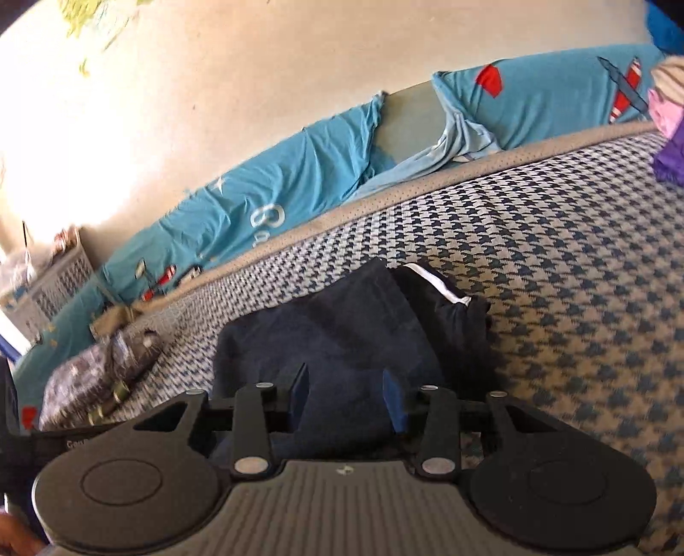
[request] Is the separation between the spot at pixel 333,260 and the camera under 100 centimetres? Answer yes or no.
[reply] yes
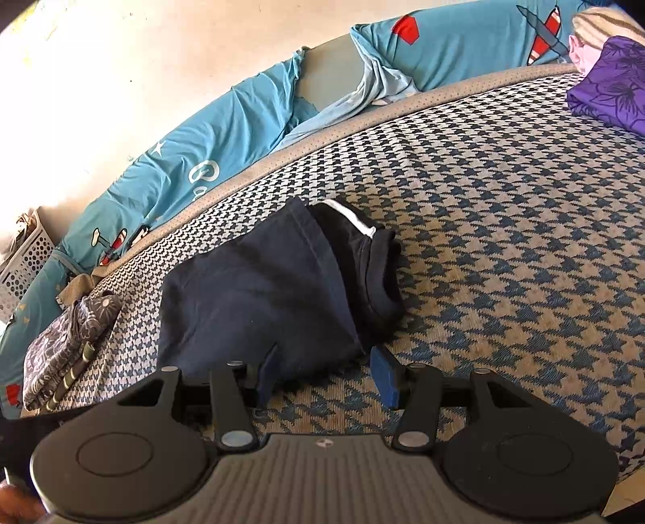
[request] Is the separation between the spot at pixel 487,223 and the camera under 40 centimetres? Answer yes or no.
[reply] yes
